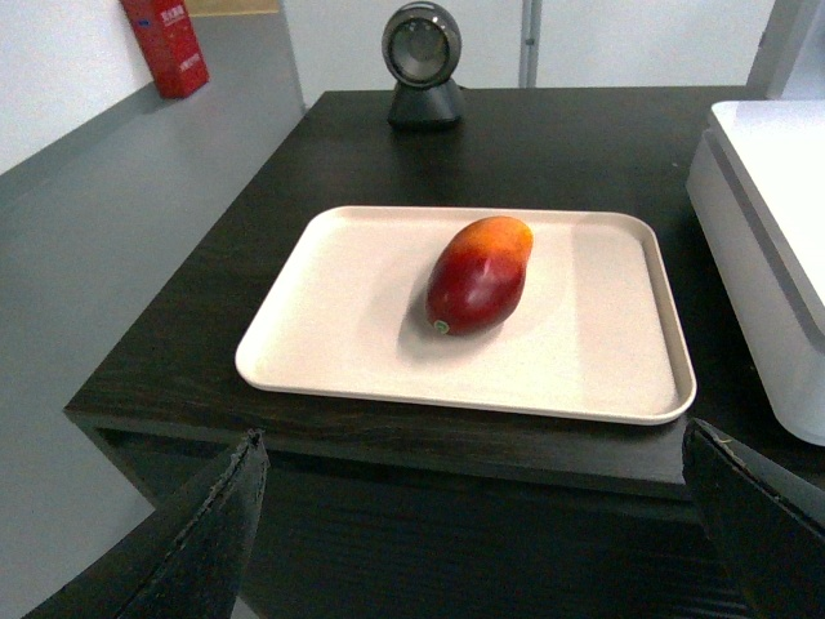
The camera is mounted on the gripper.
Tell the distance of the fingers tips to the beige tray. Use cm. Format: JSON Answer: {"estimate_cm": 27.9}
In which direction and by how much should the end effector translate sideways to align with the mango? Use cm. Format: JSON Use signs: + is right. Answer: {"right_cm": 3.0}
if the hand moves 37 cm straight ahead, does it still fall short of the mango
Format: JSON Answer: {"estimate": false}
